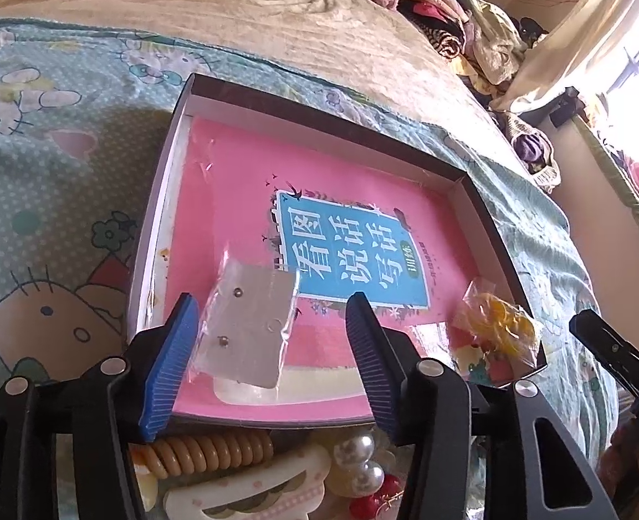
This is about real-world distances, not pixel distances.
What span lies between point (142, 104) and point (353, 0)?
1082 millimetres

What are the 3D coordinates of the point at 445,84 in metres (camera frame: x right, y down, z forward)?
(0.341, -0.435, 0.757)

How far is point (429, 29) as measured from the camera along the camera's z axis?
128.3 centimetres

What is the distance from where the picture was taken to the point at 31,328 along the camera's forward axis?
0.11m

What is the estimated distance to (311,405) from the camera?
16.2cm

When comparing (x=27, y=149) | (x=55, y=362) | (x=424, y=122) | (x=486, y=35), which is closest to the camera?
(x=55, y=362)

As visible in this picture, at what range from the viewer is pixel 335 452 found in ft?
0.45

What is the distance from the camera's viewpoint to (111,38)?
0.24 m

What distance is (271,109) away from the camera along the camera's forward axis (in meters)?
0.25

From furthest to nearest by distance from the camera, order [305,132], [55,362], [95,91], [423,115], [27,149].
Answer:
[423,115] → [305,132] → [95,91] → [27,149] → [55,362]

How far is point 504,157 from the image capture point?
2.091ft

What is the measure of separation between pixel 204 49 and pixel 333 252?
0.855ft

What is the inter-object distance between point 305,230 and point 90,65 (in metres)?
0.23

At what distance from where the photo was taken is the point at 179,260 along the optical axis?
0.17m

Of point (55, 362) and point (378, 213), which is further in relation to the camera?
point (378, 213)

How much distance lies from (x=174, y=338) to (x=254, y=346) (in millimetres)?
75

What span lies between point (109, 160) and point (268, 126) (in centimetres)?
13.0

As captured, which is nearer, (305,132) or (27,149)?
(27,149)

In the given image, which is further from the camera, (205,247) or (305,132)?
(305,132)

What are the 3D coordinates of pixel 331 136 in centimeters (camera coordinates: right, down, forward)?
(1.2, -10.5, 28.0)

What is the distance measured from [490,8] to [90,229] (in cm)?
215.7

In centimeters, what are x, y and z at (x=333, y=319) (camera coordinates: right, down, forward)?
(0.9, 3.5, 20.2)

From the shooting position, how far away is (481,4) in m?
1.39
